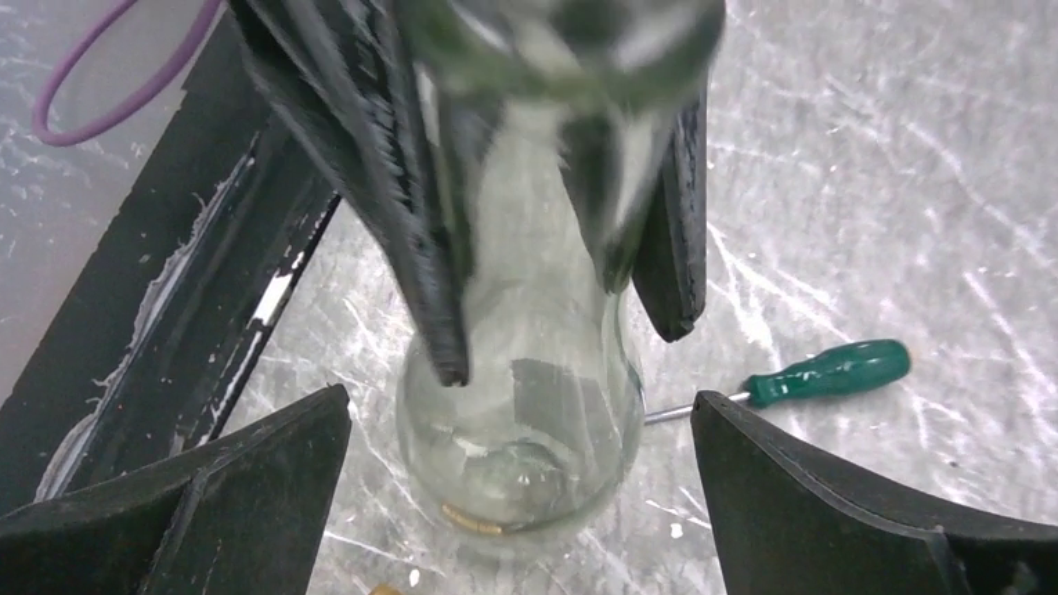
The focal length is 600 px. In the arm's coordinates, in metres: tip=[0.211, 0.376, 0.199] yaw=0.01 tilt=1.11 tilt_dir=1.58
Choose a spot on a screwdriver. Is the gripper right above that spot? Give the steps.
Screwdriver: pixel (854, 367)
Spot straight below the gripper: (534, 445)
Gap right in the image: about 0.170 m
Gap up in the image: about 0.038 m
Image right, in the arm's axes = (cos(yaw), sin(yaw)) = (cos(0.01), sin(0.01)) = (1.000, 0.010)
Image up, in the arm's axes = (-sin(yaw), cos(yaw)) = (-0.010, 1.000)
Move = gap right * image right + gap up * image up = 0.170 * (1.000, 0.010) + 0.038 * (-0.010, 1.000) = (0.170, 0.040) m
Goal = tip + move = (0.211, 0.376) + (0.170, 0.040) = (0.381, 0.416) m
Length of the move = sqrt(0.170^2 + 0.040^2) = 0.175 m
Lined up (within 0.02 m)? 0.175 >= 0.02, so no
